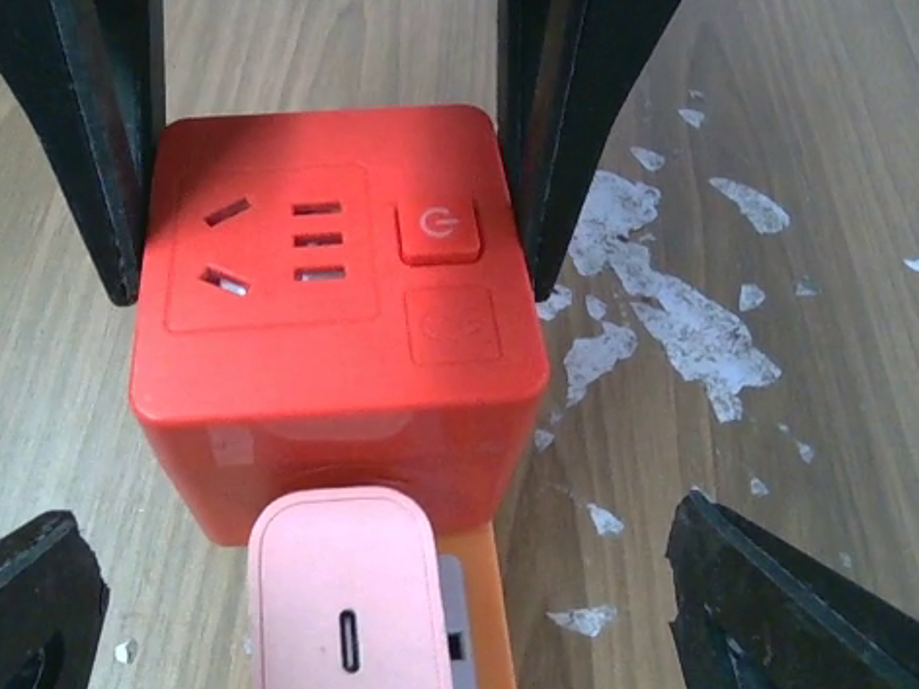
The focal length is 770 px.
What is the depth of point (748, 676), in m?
0.081
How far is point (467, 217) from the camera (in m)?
0.120
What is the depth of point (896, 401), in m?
0.208
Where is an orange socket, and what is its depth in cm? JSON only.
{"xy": [336, 324], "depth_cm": 11.0}
